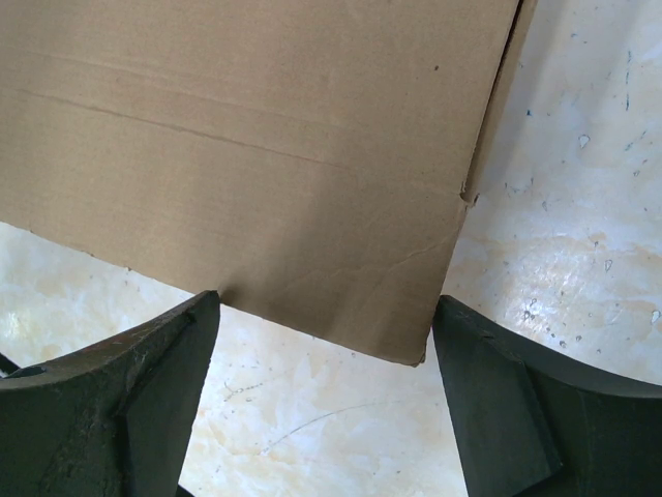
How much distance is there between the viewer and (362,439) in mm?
233

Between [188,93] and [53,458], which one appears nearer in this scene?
[53,458]

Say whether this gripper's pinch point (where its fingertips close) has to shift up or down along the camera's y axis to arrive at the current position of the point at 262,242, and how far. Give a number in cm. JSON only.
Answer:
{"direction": "up", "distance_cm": 2.3}

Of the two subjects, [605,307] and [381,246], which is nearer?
[381,246]

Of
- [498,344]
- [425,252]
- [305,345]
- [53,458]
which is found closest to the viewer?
[53,458]

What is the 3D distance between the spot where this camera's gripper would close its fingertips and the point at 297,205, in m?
0.038

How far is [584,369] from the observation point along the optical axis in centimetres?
8.1

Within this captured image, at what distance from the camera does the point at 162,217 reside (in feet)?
0.517

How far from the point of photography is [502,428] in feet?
0.296

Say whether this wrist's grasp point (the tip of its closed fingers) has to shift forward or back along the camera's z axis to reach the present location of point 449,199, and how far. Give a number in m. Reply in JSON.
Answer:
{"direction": "back", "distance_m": 0.019}

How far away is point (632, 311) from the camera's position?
18.1cm

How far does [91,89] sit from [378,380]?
19.5cm

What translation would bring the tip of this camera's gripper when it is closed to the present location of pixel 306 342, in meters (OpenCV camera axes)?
(-0.010, 0.032, 0.086)

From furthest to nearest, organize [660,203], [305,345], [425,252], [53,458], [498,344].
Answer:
1. [305,345]
2. [660,203]
3. [425,252]
4. [498,344]
5. [53,458]

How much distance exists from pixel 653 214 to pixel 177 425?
0.664 ft

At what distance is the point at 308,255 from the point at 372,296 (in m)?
0.027

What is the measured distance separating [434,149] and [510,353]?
2.71 inches

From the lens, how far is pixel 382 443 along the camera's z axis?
0.752 feet

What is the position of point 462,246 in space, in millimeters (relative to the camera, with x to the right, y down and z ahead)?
(65, -2, 200)

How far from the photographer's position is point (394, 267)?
0.136 metres

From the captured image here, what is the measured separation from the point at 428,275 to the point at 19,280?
32.1 cm

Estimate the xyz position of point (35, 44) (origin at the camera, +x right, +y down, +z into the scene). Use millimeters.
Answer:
(-125, -88, 170)

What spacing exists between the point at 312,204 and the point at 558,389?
95 millimetres

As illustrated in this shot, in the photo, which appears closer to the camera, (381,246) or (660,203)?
(381,246)

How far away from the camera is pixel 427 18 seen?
0.424 feet

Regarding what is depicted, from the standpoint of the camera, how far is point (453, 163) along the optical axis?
0.129 meters

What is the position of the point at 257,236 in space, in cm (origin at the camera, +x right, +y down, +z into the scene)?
(-2.7, -0.5, 14.8)
